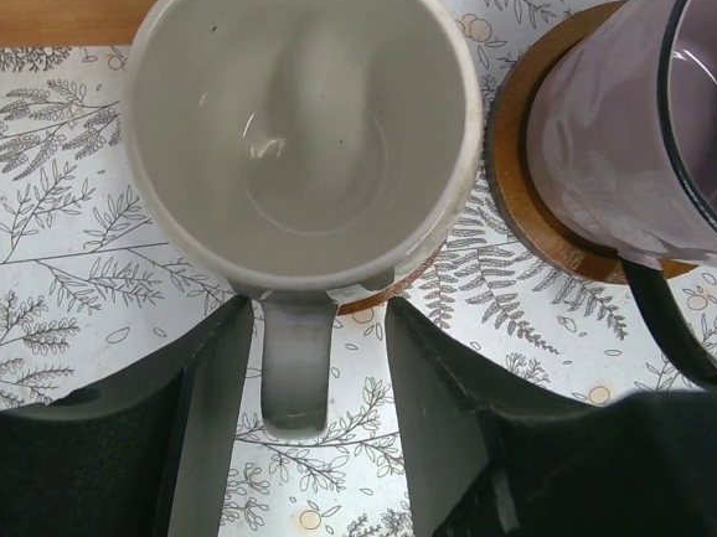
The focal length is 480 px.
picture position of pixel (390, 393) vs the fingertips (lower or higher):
lower
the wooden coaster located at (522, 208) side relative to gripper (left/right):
right
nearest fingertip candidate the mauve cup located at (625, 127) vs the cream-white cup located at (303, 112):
the cream-white cup
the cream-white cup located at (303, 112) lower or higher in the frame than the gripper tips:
higher
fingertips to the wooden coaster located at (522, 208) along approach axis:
4.9 centimetres
